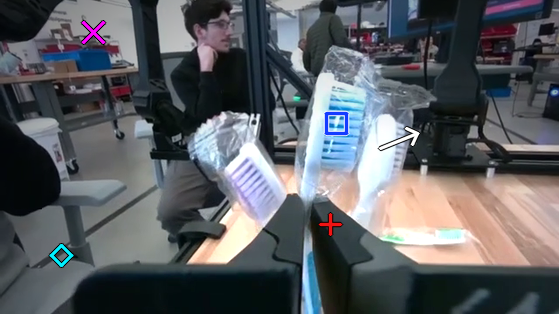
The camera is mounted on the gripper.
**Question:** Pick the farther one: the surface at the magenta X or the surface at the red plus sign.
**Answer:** surface at the magenta X

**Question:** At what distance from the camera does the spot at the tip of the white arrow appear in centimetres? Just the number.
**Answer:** 66.4

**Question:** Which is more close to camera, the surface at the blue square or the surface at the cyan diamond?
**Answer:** surface at the blue square

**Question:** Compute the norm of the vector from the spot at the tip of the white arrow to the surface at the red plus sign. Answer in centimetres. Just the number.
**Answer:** 66.7

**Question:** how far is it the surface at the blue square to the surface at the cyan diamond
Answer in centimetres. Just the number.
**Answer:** 208.4

